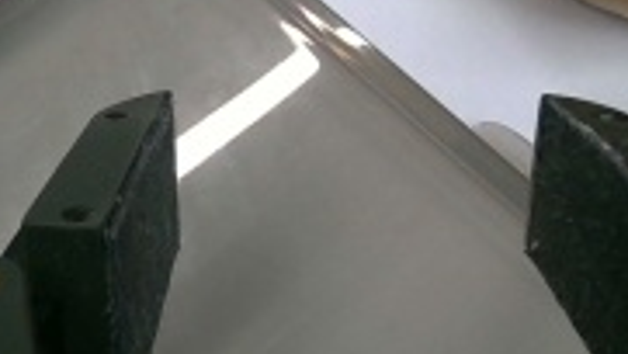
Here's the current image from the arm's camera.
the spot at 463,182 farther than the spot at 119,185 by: 79 millimetres
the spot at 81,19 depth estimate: 154 millimetres
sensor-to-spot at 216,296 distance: 139 millimetres
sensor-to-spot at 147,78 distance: 152 millimetres
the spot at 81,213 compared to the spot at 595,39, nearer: the spot at 81,213
